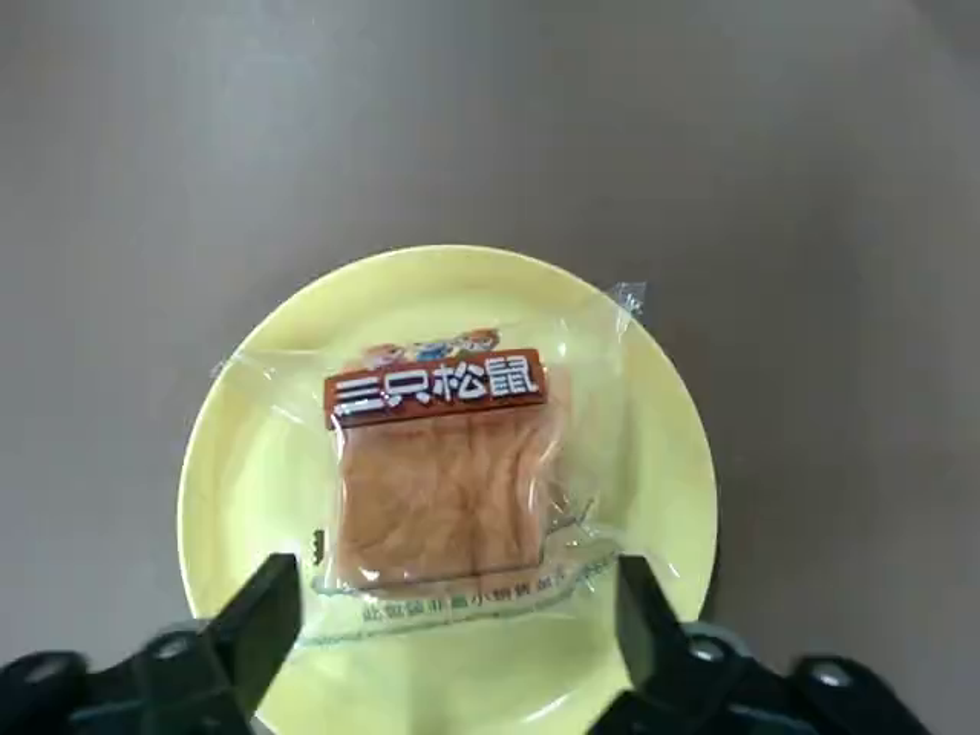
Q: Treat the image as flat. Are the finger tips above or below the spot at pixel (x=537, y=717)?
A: above
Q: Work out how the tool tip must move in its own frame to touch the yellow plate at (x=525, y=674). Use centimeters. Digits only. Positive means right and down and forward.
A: 2, 6, 5
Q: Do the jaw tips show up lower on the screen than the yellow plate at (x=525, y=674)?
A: no
